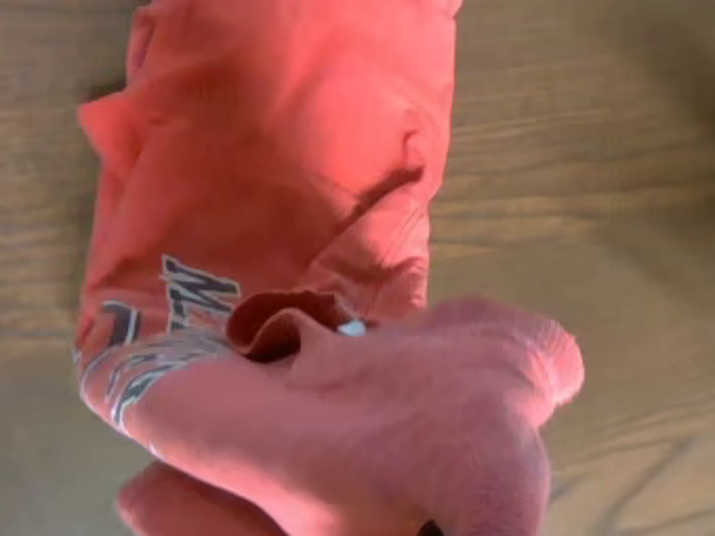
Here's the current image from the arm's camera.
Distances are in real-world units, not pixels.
Operator: Any idea how far pixel (53, 305) is from pixel (560, 179)?
Robot: Around 34.6cm.
Operator: I'd like the distance from the camera to pixel (53, 305).
Robot: Around 43.2cm.
Operator: Quick one: depth of pixel (530, 3)?
Robot: Around 51.3cm.
